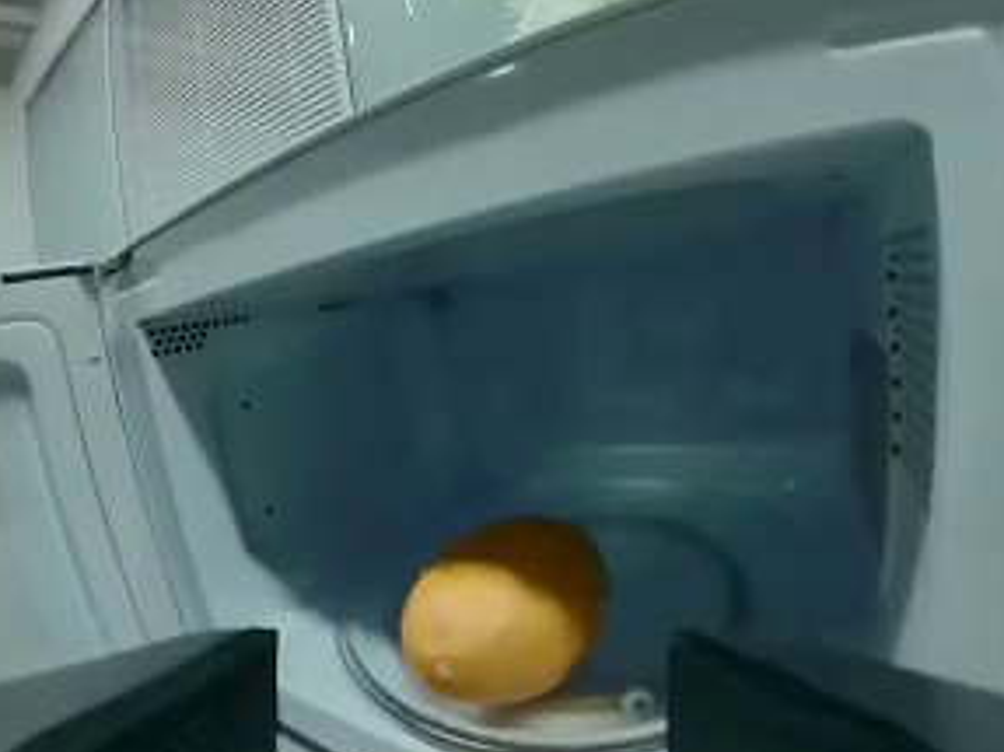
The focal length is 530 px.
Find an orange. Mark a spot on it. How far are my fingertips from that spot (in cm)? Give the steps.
Where the fingertips would meet: at (426, 627), depth ~ 10.7 cm
Orange: at (502, 613), depth ~ 16.5 cm
Forward = object depth - fingertip depth = 16.5 - 10.7 = 5.8 cm
Right of the fingertips ~ 2.1 cm
Down from the fingertips ~ 2.4 cm
Distance = sqrt(forward**2 + right**2 + down**2) = sqrt(5.8**2 + 2.1**2 + 2.4**2) = 6.6 cm
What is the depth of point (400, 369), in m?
0.399
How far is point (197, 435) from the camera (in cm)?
24.4
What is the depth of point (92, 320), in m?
0.211
